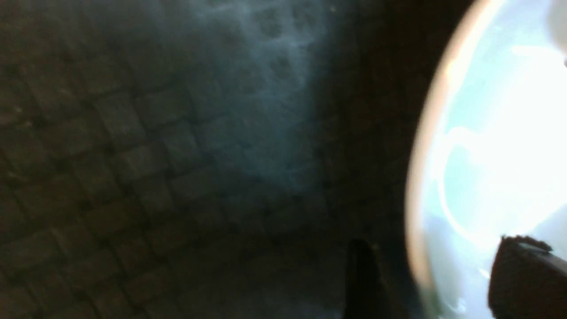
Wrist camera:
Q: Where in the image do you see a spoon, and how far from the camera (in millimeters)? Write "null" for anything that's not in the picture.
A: null
Q: Estimate the camera's range to the dish. (Unit: millimeters)
Write "null" for anything that's not in the picture.
A: 123
